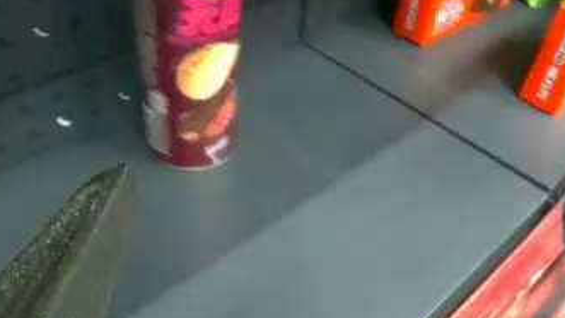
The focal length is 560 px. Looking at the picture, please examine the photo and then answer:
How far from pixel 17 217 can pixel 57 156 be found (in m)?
0.063

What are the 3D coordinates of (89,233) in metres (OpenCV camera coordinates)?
(-0.035, 0.013, 0.101)

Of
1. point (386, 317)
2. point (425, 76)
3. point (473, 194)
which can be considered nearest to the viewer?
point (386, 317)

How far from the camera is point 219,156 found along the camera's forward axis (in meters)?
0.415

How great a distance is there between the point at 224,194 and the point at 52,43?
0.153m

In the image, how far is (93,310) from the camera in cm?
9.9

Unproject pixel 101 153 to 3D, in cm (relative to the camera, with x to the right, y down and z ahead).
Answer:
(-13.1, -0.4, 41.4)

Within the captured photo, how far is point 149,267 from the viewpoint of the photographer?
34.0cm

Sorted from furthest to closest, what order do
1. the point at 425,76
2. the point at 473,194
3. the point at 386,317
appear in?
the point at 425,76 > the point at 473,194 > the point at 386,317

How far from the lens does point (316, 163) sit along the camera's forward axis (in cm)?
42.9

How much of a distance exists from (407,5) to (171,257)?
0.369m

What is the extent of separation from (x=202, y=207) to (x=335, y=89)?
0.609 ft

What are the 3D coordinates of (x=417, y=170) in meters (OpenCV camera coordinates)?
(0.107, 0.009, 0.437)

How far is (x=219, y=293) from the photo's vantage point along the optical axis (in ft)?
1.083

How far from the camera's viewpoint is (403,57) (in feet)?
1.842

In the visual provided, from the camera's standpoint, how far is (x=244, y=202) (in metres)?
0.390

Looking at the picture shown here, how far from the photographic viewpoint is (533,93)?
0.518 meters

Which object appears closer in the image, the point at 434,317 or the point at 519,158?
the point at 434,317

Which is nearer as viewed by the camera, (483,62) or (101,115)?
(101,115)

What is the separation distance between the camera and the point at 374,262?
361mm

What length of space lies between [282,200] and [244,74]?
15.8cm

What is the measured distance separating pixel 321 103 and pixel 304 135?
48 millimetres

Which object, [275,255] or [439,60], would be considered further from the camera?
[439,60]
